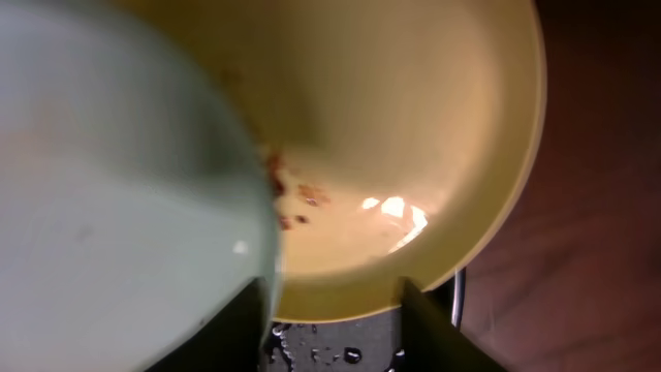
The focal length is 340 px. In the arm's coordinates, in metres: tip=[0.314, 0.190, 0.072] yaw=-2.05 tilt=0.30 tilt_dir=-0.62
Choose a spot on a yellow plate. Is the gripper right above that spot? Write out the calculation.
Yellow plate: at (386, 89)
Going straight down, the gripper lands at: (321, 237)
Offset right in the image ≈ 0.027 m
Offset up in the image ≈ 0.068 m
Image right, in the arm's axes = (cos(yaw), sin(yaw)) = (cos(-2.05), sin(-2.05)) = (-0.461, -0.887)
Image up, in the arm's axes = (-sin(yaw), cos(yaw)) = (0.887, -0.461)
Move = offset right × image right + offset up × image up = 0.027 × (-0.461, -0.887) + 0.068 × (0.887, -0.461) = (0.048, -0.055) m
Target = tip + move = (0.314, 0.190) + (0.048, -0.055) = (0.362, 0.135) m
Length of the move = √(0.048² + (-0.055)²) = 0.073 m
Lined up (within 0.02 m)? 0.073 ≥ 0.02, so no
